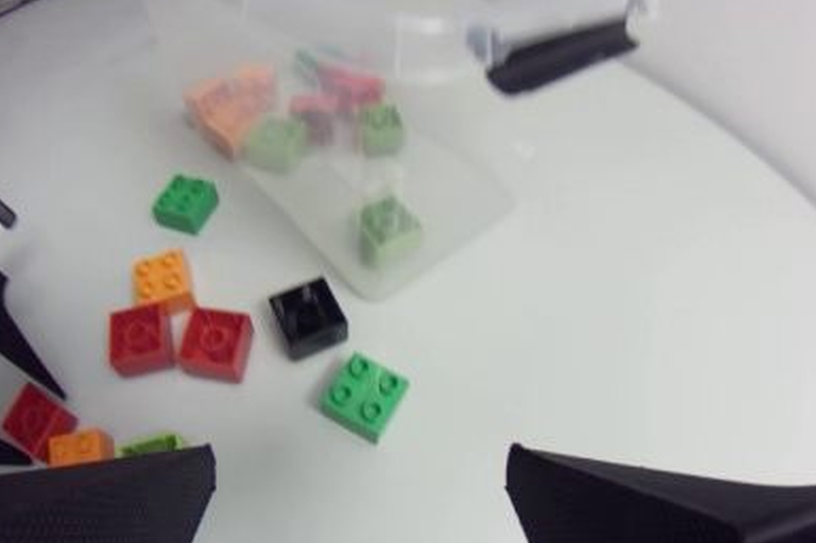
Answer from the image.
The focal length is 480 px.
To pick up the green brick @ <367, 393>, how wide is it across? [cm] Probably around 3.4 cm.
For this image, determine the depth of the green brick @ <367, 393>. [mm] Somewhere near 227 mm.
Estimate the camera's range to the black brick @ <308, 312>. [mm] Its depth is about 248 mm.
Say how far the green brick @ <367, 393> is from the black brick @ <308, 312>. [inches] Around 2.1 in.
